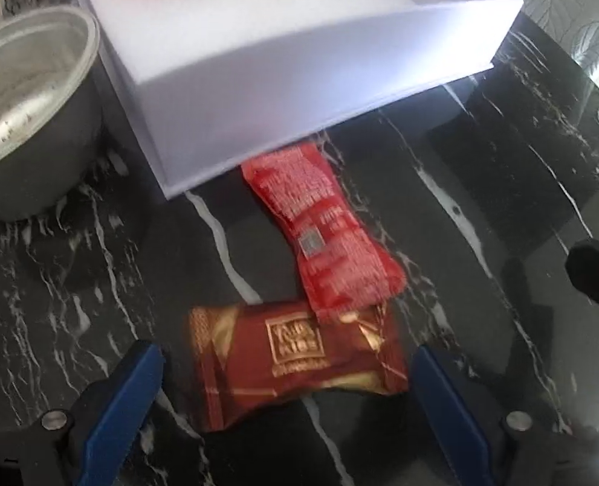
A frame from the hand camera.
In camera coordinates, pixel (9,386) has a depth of one hundred two millimetres.
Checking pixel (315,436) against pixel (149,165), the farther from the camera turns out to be pixel (149,165).
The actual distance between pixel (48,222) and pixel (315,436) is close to one hundred thirty-five millimetres.
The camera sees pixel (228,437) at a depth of one hundred nine millimetres.
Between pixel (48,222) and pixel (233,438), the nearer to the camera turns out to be pixel (233,438).
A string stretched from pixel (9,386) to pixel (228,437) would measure eighty-eight millimetres.
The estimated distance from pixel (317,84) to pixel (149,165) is seventy-seven millimetres.
